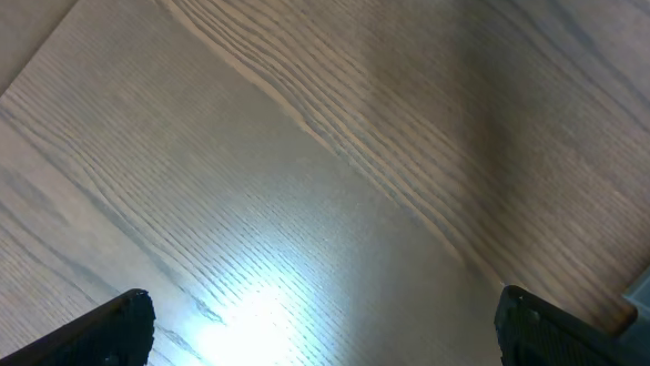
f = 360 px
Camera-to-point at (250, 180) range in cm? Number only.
34.6
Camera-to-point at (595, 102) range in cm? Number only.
33.3
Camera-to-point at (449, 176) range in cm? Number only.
33.8
